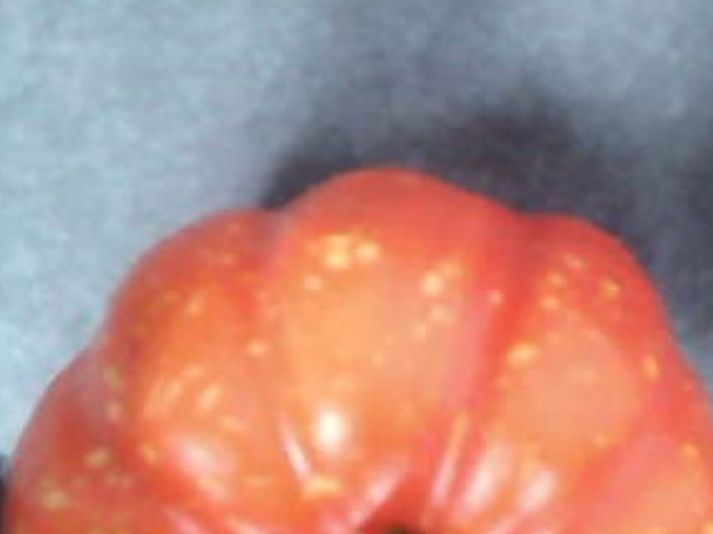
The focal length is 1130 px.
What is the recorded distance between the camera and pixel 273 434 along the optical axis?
0.10 meters

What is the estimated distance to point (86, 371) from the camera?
0.12 meters

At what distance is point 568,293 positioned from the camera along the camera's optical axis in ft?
0.36

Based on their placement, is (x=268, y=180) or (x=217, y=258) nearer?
(x=217, y=258)

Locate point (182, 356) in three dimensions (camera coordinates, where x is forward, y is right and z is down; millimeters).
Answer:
(105, -16, 8)

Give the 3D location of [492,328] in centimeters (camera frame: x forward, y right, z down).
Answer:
(10.5, 1.3, 0.6)

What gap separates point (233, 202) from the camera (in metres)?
0.16

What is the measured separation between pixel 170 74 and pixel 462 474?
0.263 ft

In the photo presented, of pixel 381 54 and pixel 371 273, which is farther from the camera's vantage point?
pixel 381 54

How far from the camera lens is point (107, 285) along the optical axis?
16.3 cm

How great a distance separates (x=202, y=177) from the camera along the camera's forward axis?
0.16 m

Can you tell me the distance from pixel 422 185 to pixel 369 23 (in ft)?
0.14

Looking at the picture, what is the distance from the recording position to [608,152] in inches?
5.94

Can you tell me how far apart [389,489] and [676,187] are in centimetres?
7.1

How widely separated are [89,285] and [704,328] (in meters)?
0.09

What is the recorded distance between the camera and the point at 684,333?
0.15 meters

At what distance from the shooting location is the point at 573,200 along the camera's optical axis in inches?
6.00

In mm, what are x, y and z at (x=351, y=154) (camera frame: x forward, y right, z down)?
(156, -1, -15)
